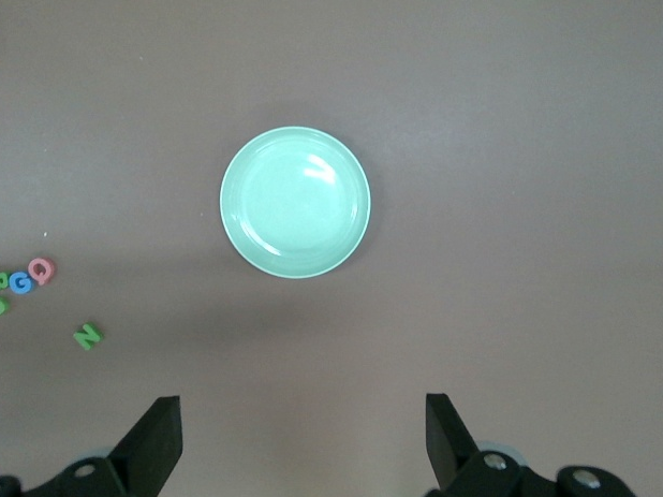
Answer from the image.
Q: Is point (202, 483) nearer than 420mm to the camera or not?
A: no
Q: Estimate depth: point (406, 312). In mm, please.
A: Roughly 585mm.
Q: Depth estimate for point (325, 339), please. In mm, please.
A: Point (325, 339) sits about 594mm away.
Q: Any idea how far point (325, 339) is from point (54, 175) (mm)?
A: 442mm
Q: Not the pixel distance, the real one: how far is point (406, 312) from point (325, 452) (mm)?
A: Roughly 246mm in a straight line.
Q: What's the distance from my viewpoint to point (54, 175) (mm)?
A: Close to 570mm.
